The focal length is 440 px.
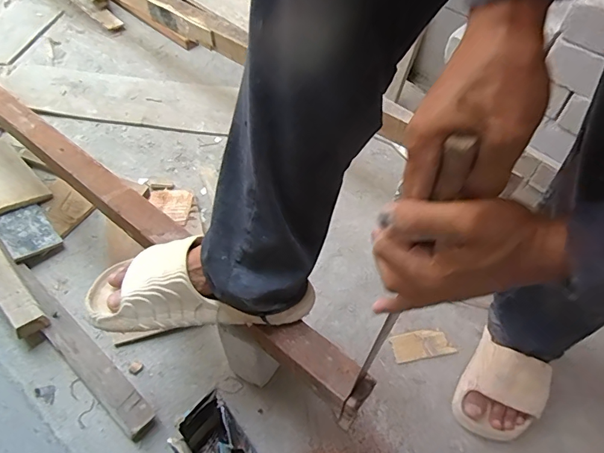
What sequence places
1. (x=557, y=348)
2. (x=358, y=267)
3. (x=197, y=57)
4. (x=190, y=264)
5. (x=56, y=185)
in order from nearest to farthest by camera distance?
(x=190, y=264)
(x=557, y=348)
(x=358, y=267)
(x=56, y=185)
(x=197, y=57)

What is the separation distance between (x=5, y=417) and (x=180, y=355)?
302 mm

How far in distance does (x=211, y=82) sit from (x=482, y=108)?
1.176m

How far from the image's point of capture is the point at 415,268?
33.2 cm

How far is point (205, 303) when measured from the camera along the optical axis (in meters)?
0.546

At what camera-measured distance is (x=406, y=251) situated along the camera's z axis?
336 millimetres

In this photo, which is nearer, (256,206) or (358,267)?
(256,206)

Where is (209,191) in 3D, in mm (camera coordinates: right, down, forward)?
(-225, -84, 1069)

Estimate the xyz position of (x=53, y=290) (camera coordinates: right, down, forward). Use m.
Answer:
(-0.518, 0.134, 0.900)

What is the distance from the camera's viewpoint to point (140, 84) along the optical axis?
51.70 inches

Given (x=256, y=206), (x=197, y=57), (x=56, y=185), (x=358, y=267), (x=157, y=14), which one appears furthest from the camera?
(x=197, y=57)

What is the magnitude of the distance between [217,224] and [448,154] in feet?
0.971

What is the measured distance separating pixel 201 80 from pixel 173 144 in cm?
26.9

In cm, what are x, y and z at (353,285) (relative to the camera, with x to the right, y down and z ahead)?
(10.7, 12.4, 93.3)

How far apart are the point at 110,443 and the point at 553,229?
0.745 metres

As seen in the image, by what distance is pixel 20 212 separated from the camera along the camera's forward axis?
3.216 feet

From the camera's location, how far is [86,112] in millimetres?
1240

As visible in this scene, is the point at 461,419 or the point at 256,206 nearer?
the point at 256,206

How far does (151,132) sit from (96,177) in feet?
1.649

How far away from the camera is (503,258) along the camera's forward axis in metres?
0.310

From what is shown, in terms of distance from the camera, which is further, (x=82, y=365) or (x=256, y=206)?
(x=82, y=365)

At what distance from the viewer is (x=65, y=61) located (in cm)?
142.5

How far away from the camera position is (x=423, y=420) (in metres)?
0.782
